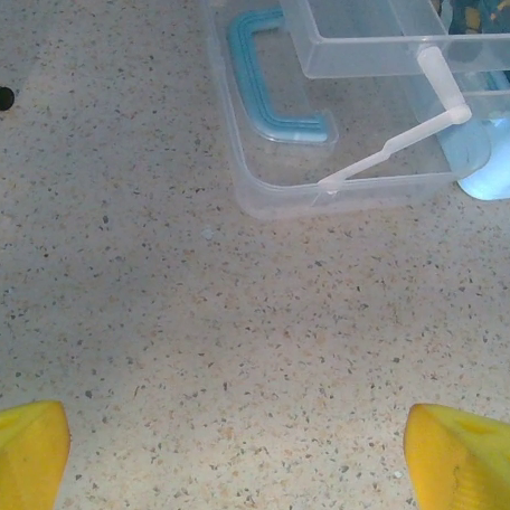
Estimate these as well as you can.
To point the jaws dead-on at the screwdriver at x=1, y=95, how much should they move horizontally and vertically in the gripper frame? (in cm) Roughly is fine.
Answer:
It's 16 cm to the left and 4 cm up in the gripper's frame.
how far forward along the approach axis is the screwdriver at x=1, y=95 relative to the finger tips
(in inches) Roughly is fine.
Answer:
Approx. 9 in.
